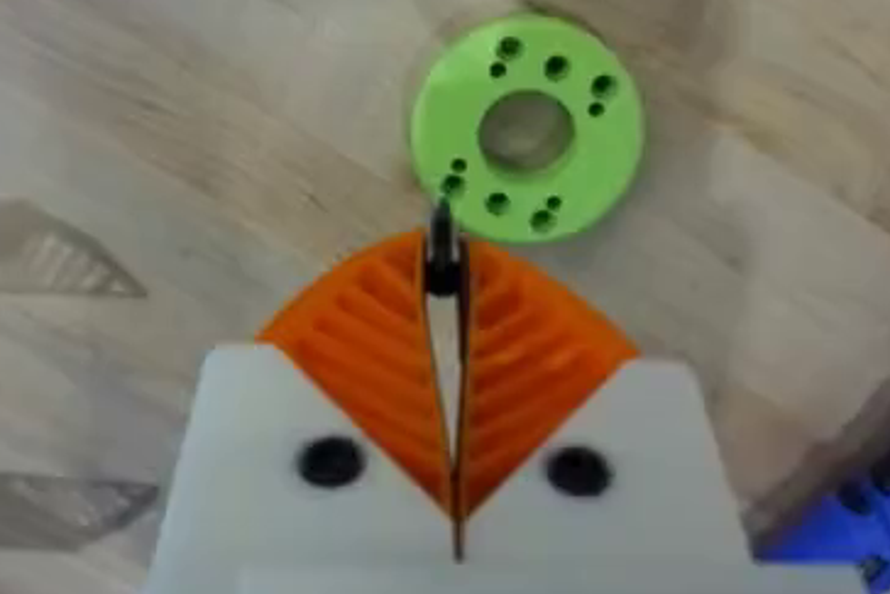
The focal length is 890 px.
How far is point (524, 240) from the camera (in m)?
0.356
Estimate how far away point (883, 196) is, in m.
0.366
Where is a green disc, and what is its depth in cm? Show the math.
Pixel: (524, 59)
Edges: (447, 48), (608, 209)
Apparent size = √((608 − 447)² + (209 − 48)²) = 228 px
True size ≈ 8.8 cm
Distance = focal length × true size / apparent size = 890 × 8.8 / 228 = 34.4 cm
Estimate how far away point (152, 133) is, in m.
0.367
